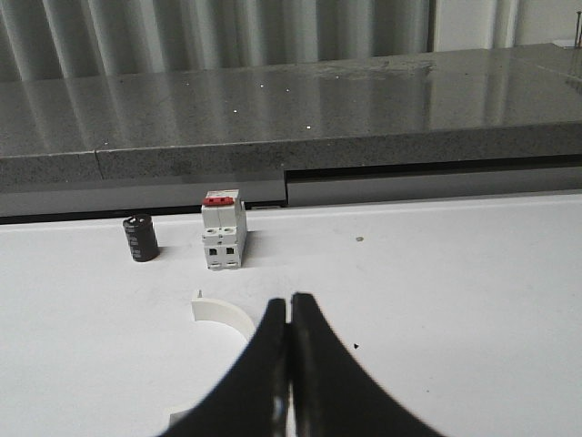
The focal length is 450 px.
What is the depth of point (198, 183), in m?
0.582
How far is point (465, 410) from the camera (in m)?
0.303
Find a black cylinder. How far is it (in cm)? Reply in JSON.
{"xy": [141, 238], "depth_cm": 49.0}
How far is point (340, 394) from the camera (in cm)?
7.1
